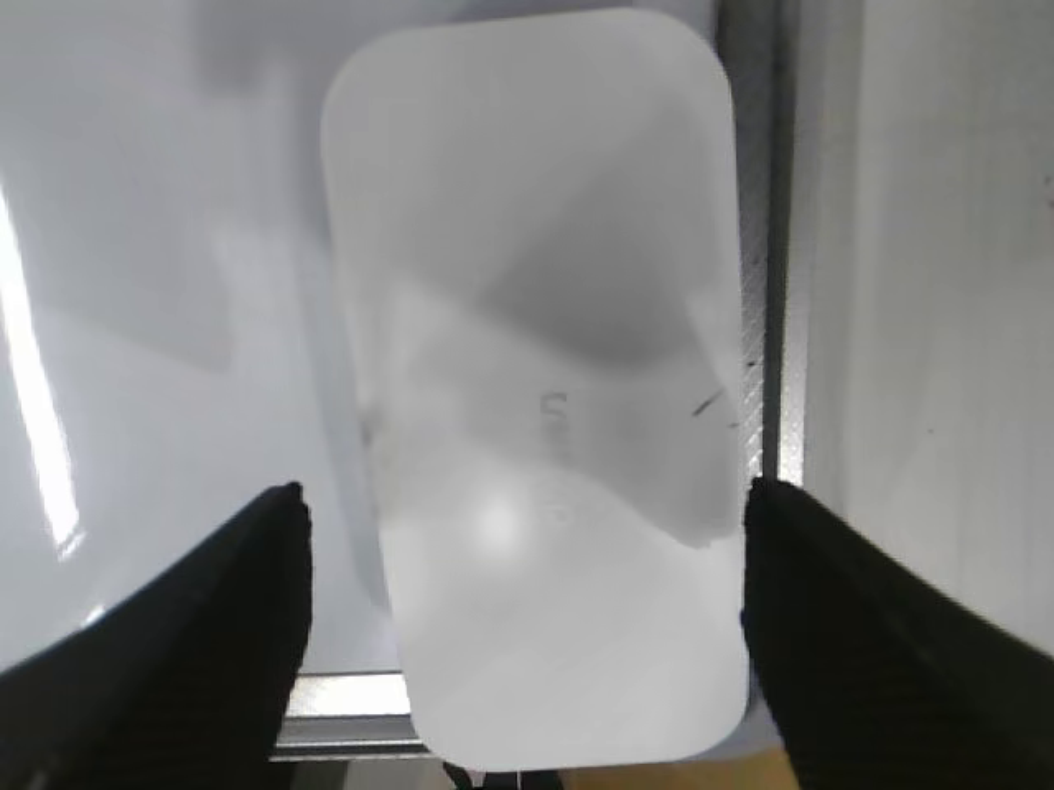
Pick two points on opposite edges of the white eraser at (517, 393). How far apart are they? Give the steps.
True size ≈ 6.0 cm
Edges: (359, 406), (741, 376)
Apparent size = √((741 − 359)² + (406 − 376)²) = 383 px
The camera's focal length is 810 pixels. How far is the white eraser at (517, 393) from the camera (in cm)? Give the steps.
Depth = focal length × true size / apparent size = 810 × 6.0 / 383 = 12.7 cm
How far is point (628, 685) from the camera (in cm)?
14.3
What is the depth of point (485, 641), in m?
0.139
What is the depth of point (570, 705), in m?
0.145
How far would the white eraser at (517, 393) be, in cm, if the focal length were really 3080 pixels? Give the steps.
Depth = focal length × true size / apparent size = 3080 × 6.0 / 383 = 48.3 cm
